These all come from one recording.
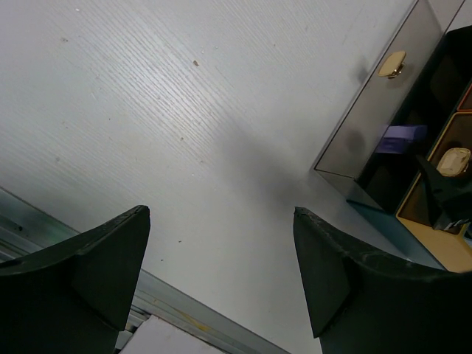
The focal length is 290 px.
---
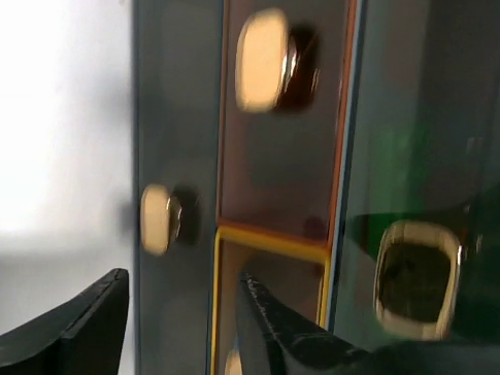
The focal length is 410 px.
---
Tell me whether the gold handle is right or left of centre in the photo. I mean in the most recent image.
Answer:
Left.
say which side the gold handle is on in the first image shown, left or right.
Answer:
Right.
